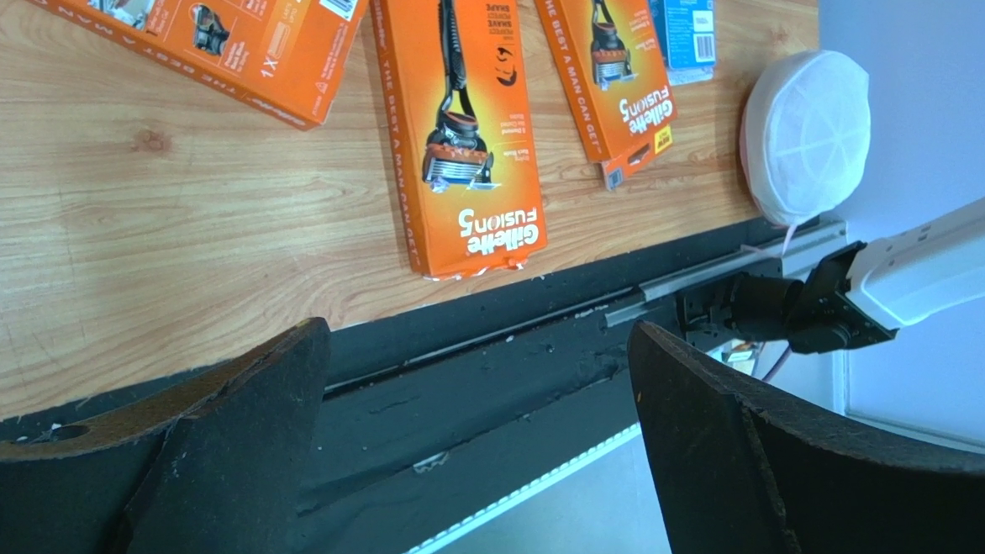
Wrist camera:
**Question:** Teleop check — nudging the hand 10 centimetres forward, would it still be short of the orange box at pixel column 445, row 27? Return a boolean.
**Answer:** true

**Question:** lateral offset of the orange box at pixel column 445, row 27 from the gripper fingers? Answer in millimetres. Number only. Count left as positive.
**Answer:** 23

